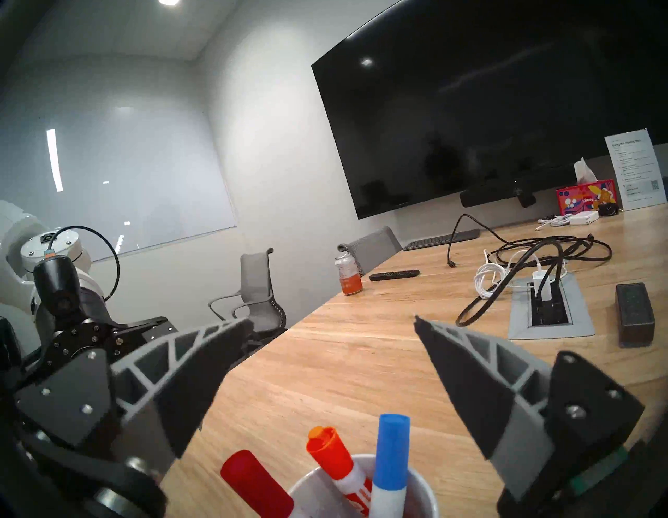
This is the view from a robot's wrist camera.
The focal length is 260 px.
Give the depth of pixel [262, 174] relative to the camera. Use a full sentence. In camera coordinates, pixel [262, 174] has a depth of 197 cm.
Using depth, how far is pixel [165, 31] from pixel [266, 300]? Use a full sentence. The distance separating pixel [165, 31] and pixel [266, 300] is roughly 248 cm.
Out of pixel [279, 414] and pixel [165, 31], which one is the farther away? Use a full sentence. Of pixel [279, 414] and pixel [165, 31], the camera is farther from pixel [165, 31].
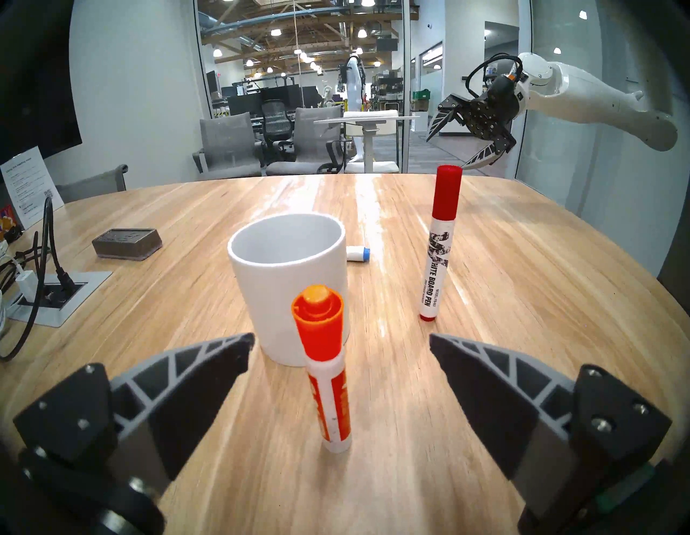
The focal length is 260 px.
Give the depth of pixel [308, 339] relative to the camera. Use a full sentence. In camera coordinates, pixel [308, 339] has a depth of 9 cm.
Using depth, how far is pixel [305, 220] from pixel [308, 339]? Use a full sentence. The distance separating pixel [305, 220] and pixel [308, 339] is roughly 14 cm.
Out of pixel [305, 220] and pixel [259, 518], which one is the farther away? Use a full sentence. Of pixel [305, 220] and pixel [259, 518], the camera is farther from pixel [305, 220].
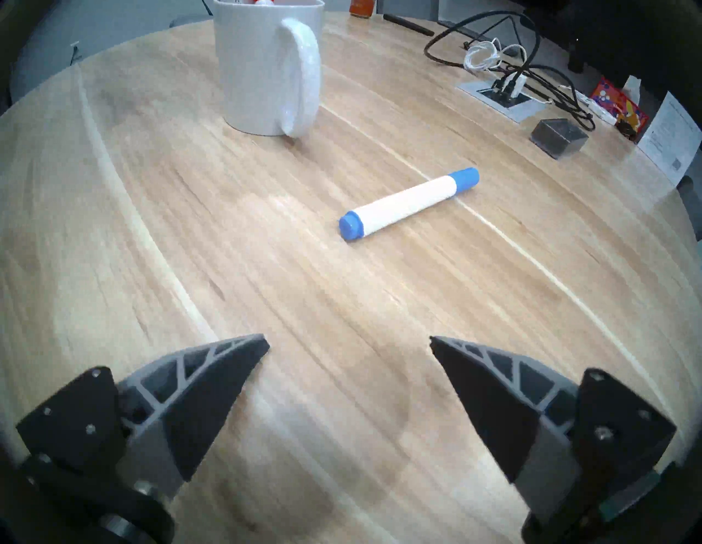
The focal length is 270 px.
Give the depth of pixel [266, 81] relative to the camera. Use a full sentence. In camera coordinates, pixel [266, 81] has a depth of 18 cm.
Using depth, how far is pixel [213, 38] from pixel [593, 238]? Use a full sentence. The distance separating pixel [213, 38] and pixel [593, 238] is roughly 59 cm.
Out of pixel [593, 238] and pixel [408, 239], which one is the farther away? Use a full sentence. Of pixel [593, 238] and pixel [408, 239], the camera is farther from pixel [593, 238].
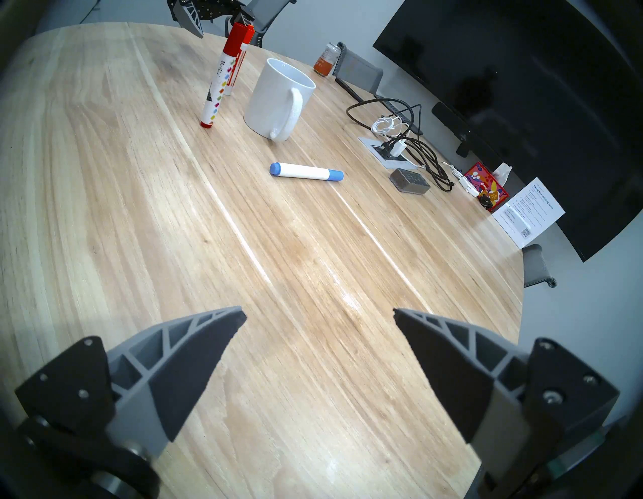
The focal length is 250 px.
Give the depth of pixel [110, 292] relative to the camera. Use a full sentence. In camera coordinates, pixel [110, 292] has a depth of 15 cm.
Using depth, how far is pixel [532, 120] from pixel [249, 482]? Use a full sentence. The distance separating pixel [532, 120] and pixel [249, 482] is roughly 147 cm.
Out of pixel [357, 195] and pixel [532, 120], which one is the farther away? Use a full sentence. Of pixel [357, 195] and pixel [532, 120], the camera is farther from pixel [532, 120].
